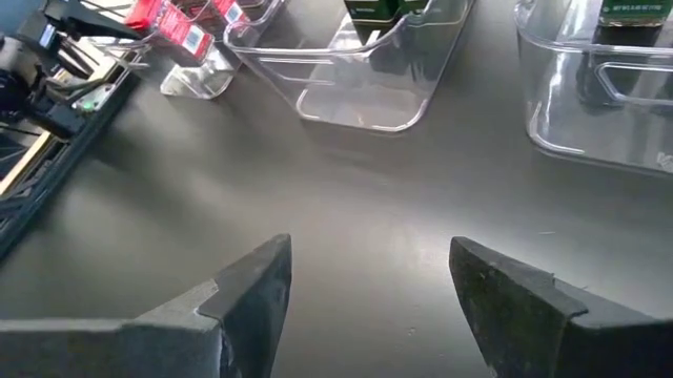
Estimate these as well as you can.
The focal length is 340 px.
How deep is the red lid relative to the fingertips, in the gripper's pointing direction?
34.3cm
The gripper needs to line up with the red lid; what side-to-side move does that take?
Left 24.4cm
